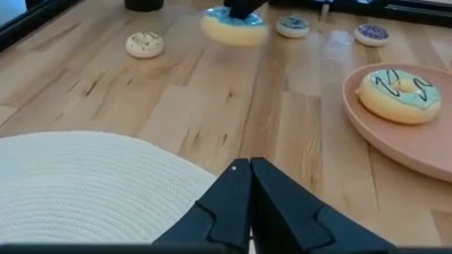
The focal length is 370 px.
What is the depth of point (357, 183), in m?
0.32
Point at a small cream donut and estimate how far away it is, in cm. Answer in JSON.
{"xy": [145, 43], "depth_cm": 47.6}
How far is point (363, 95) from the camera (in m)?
0.38
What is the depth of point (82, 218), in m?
0.27
